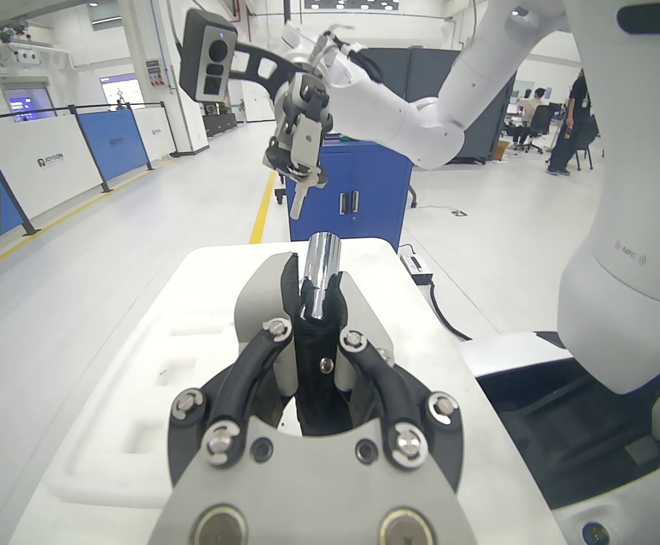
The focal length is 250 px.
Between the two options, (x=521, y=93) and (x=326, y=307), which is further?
(x=521, y=93)

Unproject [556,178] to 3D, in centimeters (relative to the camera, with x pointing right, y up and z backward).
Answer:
(359.9, 147.8, -345.0)

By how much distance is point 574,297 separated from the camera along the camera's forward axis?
34.5 cm

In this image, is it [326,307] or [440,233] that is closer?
[326,307]

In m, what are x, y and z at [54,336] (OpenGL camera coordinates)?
(-1.431, -0.326, -1.252)

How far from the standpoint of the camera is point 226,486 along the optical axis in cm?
5.0

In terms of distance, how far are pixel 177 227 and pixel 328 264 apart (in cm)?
267.8

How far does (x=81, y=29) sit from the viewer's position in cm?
406.0

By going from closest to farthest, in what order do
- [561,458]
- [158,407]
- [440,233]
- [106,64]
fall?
1. [158,407]
2. [561,458]
3. [440,233]
4. [106,64]

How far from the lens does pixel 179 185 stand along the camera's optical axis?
363.0 cm

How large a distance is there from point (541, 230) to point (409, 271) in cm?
163.5

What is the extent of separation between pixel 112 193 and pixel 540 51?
29.698 ft

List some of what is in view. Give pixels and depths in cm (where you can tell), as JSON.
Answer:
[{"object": "chrome cylinder", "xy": [320, 268], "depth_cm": 12.0}, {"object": "key", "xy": [295, 200]}]

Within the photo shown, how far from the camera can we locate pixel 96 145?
11.074 feet

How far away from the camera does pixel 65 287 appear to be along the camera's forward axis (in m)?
1.63

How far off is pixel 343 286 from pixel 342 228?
4.122 feet

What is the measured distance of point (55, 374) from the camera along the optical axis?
3.483ft

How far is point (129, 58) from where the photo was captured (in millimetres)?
4423
